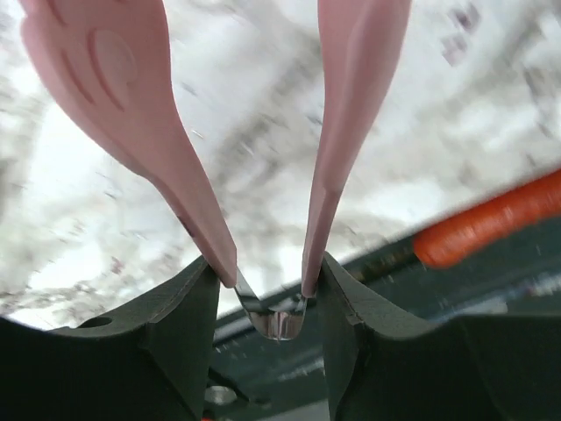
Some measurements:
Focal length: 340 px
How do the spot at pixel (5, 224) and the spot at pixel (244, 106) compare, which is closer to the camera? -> the spot at pixel (244, 106)
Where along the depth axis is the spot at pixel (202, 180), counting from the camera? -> 11.3 centimetres
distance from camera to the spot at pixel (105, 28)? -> 6.8 centimetres
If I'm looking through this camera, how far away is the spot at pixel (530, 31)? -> 13.6 centimetres
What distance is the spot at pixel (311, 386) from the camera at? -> 31.0 centimetres
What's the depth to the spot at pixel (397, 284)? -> 23.3 centimetres
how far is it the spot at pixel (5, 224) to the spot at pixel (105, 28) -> 17.8 centimetres
